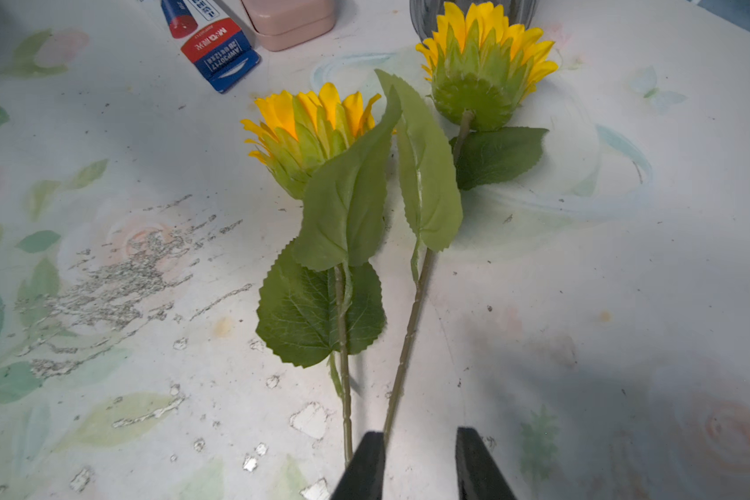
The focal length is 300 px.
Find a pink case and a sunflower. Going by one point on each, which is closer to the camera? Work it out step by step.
Pink case: pixel (289, 18), depth ≈ 23.6 cm
Sunflower: pixel (486, 57), depth ≈ 18.1 cm
Depths: 18.1 < 23.6
Closer: sunflower
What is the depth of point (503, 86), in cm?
18.5
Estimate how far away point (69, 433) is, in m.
0.170
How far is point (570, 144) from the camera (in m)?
0.228
